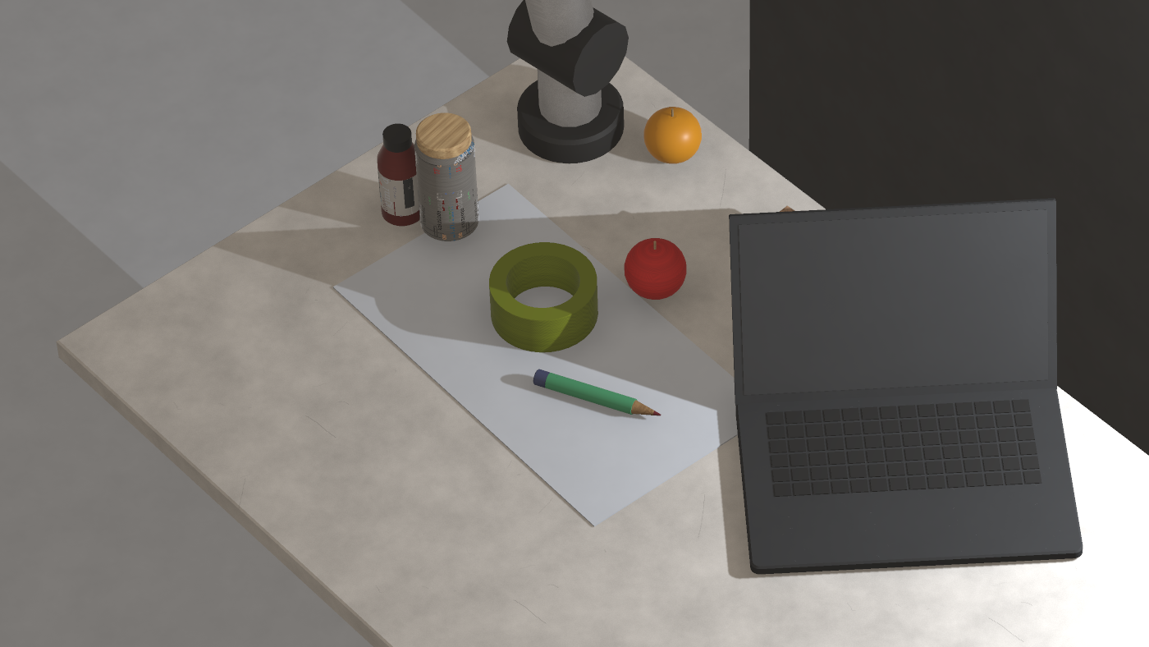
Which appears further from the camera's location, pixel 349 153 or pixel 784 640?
pixel 349 153

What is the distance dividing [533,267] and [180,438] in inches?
16.07

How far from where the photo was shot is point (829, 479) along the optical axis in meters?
4.14

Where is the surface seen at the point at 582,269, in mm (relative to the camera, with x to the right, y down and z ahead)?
(8, -55, 4300)

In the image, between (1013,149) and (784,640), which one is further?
(1013,149)

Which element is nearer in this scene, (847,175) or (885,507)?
(885,507)

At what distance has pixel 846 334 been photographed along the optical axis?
4.19 meters

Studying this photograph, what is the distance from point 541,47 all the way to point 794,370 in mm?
459

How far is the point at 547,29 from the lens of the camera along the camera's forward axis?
14.291 ft

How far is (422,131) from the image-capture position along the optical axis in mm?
4316

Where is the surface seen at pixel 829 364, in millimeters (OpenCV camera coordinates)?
(255, 42, 4204)

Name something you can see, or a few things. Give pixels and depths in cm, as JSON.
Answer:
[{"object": "marker", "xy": [591, 393], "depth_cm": 422.7}, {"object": "bottle", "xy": [398, 176], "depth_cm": 436.6}]

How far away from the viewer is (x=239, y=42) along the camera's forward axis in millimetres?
5565

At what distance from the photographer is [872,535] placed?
161.14 inches

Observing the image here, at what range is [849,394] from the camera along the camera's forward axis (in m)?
4.22

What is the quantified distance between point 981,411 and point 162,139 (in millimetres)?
1594

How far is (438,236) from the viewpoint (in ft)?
14.40

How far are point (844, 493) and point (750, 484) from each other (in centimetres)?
9.3
